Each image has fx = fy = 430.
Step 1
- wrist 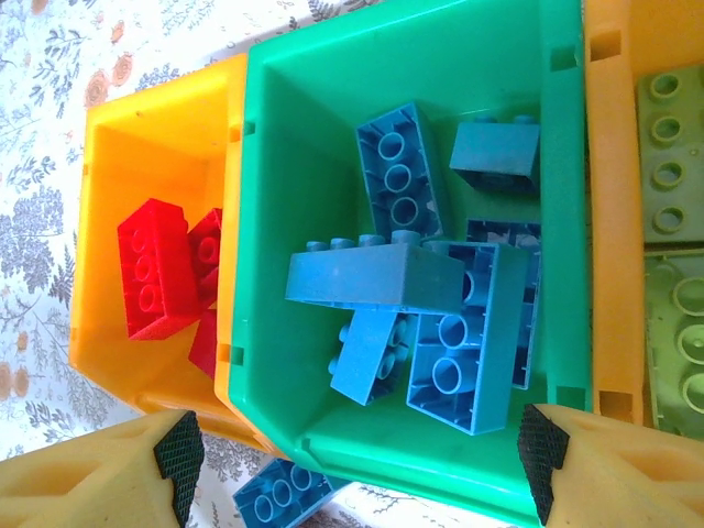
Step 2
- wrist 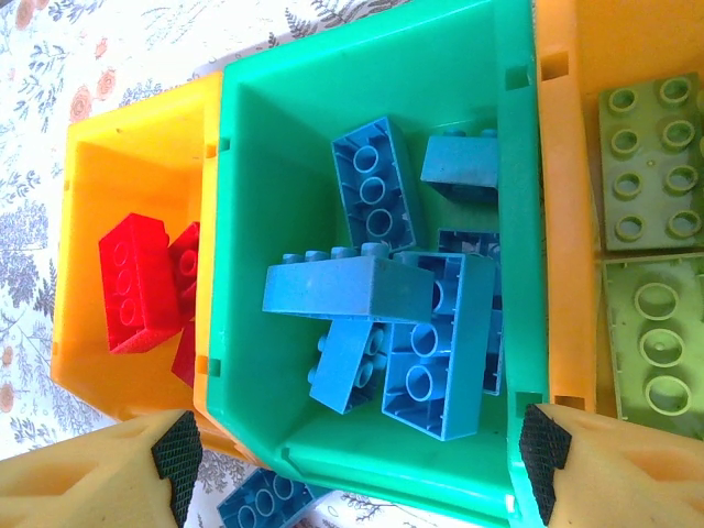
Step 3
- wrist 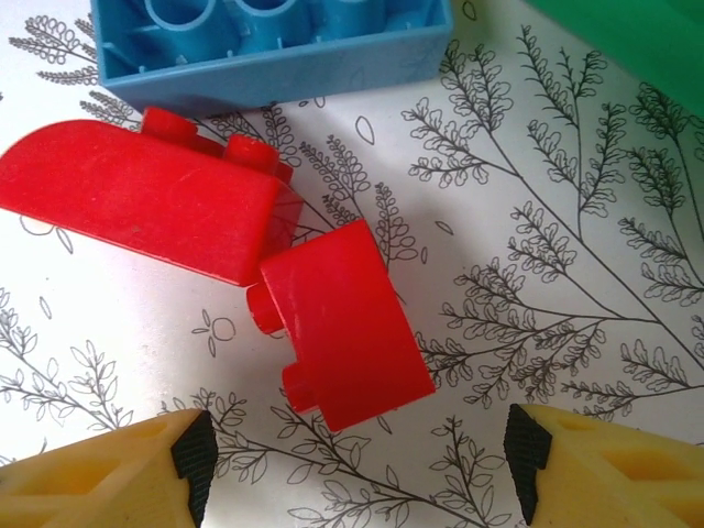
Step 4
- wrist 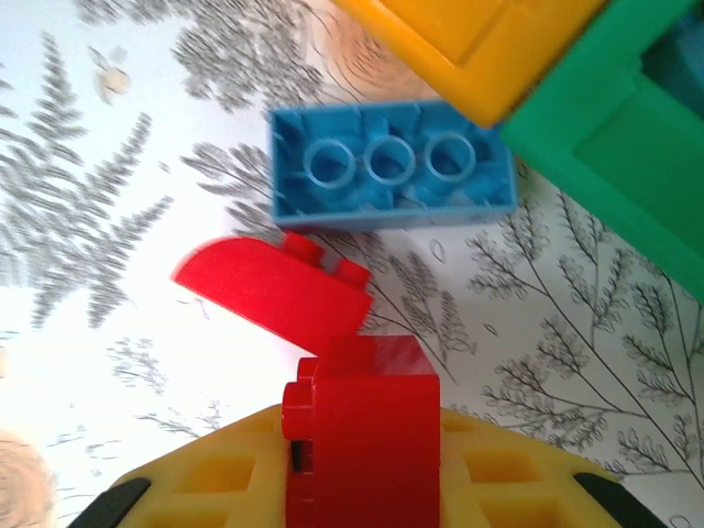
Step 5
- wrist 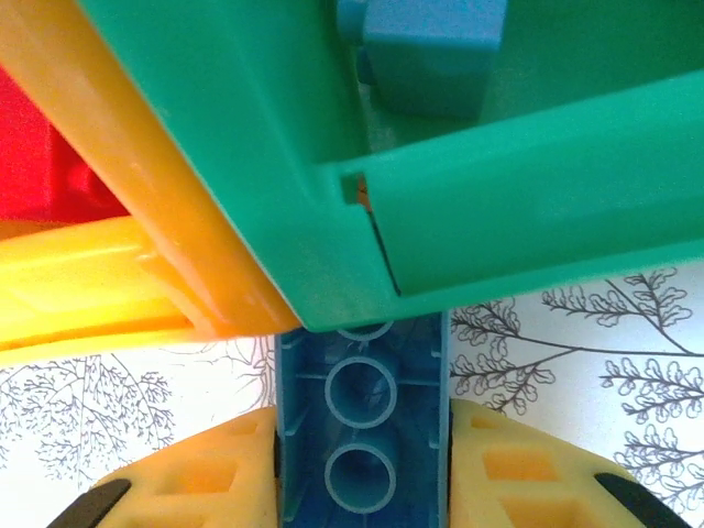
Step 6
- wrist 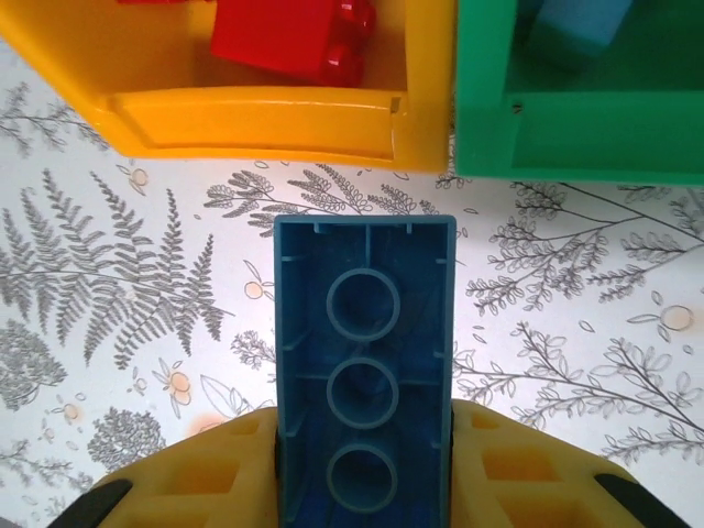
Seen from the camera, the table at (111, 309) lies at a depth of 21 centimetres.
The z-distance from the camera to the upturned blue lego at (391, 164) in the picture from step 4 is 12 centimetres.
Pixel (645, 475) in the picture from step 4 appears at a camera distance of 13 centimetres.
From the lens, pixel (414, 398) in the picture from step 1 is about 16 centimetres away.
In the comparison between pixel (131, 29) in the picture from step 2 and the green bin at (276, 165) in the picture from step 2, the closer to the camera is the green bin at (276, 165) in the picture from step 2.
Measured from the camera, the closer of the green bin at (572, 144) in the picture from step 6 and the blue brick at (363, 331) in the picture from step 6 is the blue brick.
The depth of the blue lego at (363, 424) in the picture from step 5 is 8 centimetres.
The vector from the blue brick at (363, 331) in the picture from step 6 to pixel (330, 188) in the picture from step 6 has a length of 10 centimetres.
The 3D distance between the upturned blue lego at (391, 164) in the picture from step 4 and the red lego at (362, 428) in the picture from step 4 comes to 8 centimetres.
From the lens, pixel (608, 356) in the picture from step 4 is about 13 centimetres away.
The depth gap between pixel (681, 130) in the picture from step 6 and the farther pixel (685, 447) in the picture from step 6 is 5 centimetres.
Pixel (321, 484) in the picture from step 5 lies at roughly 9 centimetres from the camera.
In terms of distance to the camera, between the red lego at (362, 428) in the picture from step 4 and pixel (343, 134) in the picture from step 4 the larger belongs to pixel (343, 134) in the picture from step 4.
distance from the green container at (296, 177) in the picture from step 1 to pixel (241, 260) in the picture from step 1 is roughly 4 centimetres
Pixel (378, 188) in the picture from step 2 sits 21 centimetres from the camera.
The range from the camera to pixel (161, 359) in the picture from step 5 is 11 centimetres.
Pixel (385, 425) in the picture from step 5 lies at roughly 9 centimetres from the camera.
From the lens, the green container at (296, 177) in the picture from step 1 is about 18 centimetres away.
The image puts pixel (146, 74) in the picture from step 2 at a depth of 34 centimetres.
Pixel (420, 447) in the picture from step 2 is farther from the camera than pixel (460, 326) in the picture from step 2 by 2 centimetres.
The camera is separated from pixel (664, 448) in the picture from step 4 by 13 centimetres.
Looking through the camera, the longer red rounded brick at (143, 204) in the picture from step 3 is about 7 centimetres away.
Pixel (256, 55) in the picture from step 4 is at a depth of 14 centimetres.
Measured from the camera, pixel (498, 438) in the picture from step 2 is 17 centimetres away.
